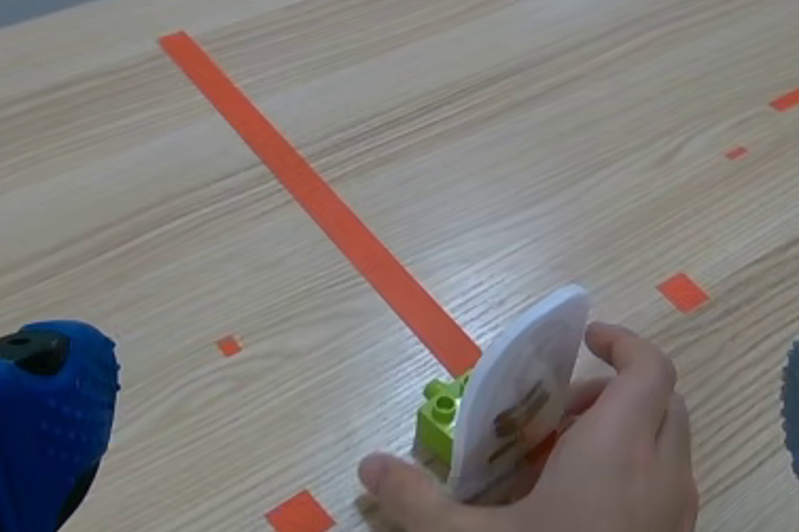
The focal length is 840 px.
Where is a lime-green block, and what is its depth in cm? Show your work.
Location: (437, 414)
Edges: (431, 453), (445, 382)
Size in the image = sqrt((445 - 431)^2 + (453 - 382)^2) = 72 px
True size: about 2.9 cm
Distance = focal length * true size / size in the image = 840 * 2.9 / 72 = 33.8 cm
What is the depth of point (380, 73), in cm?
50.2
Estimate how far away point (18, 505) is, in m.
0.096
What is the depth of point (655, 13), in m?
0.558
